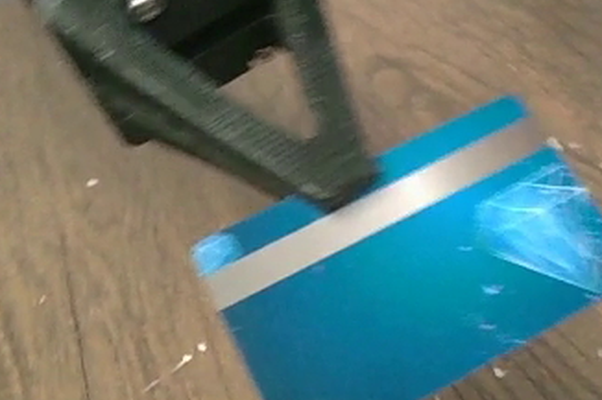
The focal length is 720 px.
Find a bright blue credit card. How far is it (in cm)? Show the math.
Location: (364, 306)
Edges: (244, 356), (584, 189)
Apparent size = √((584 - 244)² + (356 - 189)²) = 379 px
Real size ≈ 8.4 cm
Distance = focal length · real size / apparent size = 720 · 8.4 / 379 = 16.0 cm
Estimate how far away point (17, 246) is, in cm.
35.5
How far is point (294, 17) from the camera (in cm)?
16.9
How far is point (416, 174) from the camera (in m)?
0.165
